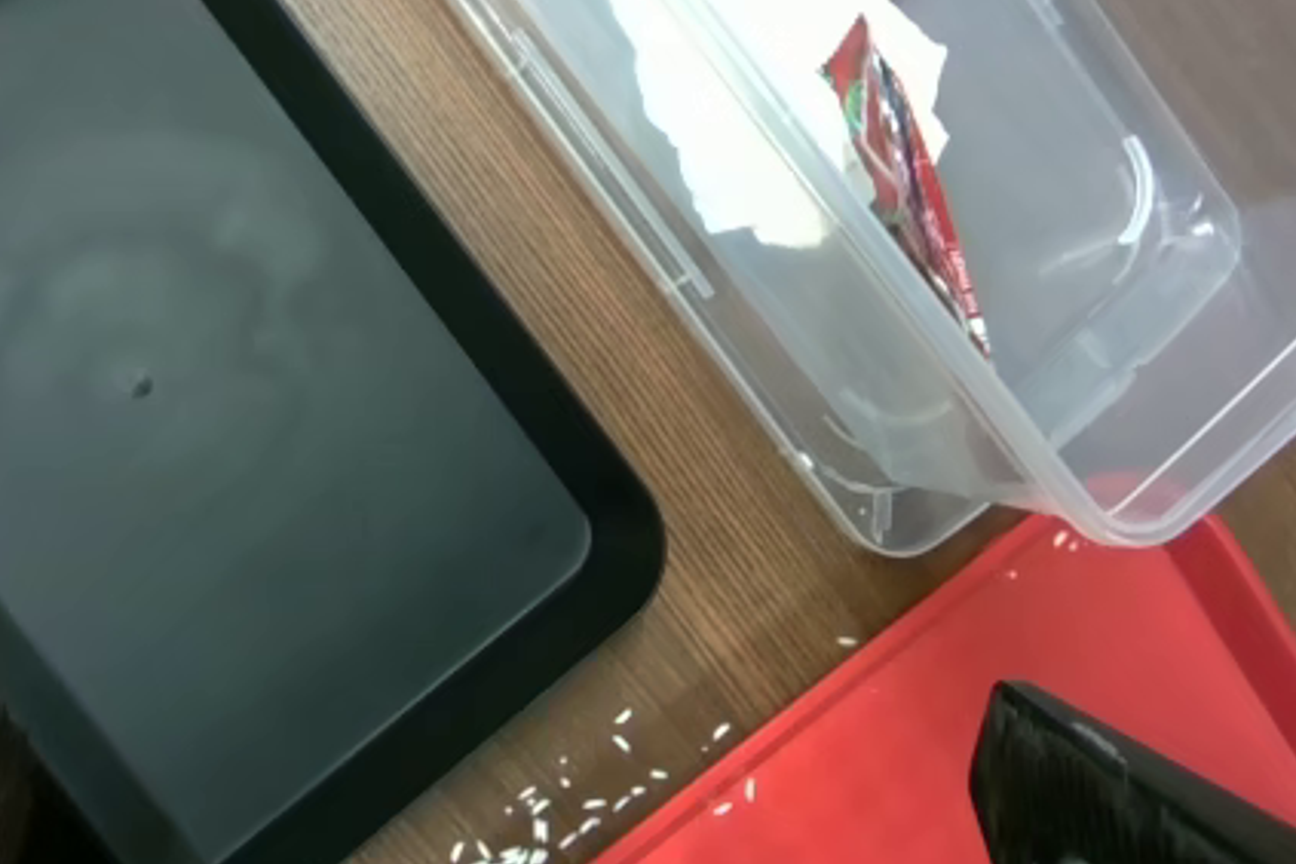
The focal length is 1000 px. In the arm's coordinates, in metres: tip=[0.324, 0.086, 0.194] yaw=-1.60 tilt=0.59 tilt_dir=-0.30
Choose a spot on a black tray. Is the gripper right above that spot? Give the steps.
Black tray: pixel (53, 338)
Going straight down, the gripper lands at: (371, 569)
Gap right in the picture ≈ -0.093 m
Gap up in the picture ≈ 0.065 m
Picture right, in the arm's axes = (cos(yaw), sin(yaw)) = (cos(-1.60), sin(-1.60)) = (-0.029, -1.000)
Picture up, in the arm's axes = (-sin(yaw), cos(yaw)) = (1.000, -0.029)
Move = gap right × picture right + gap up × picture up = -0.093 × (-0.029, -1.000) + 0.065 × (1.000, -0.029) = (0.068, 0.091) m
New position = tip + move = (0.324, 0.086) + (0.068, 0.091) = (0.392, 0.177) m
Distance to move = √(0.068² + 0.091²) = 0.114 m
Lined up (within 0.02 m)? 0.114 ≥ 0.02, so no
